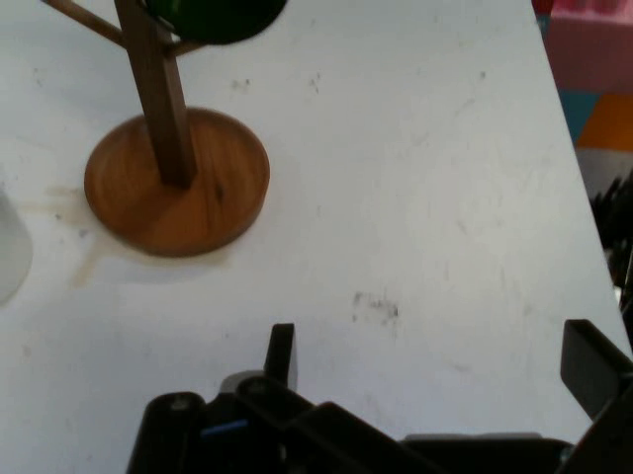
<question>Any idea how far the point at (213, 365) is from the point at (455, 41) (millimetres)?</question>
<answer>approx. 418 mm</answer>
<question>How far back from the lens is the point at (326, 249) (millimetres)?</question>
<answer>approx. 470 mm</answer>
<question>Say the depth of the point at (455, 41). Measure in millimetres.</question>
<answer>approx. 622 mm</answer>
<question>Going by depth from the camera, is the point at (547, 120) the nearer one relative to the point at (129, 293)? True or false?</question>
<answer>false</answer>
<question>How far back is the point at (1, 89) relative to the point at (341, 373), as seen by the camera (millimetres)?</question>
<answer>approx. 163 mm</answer>
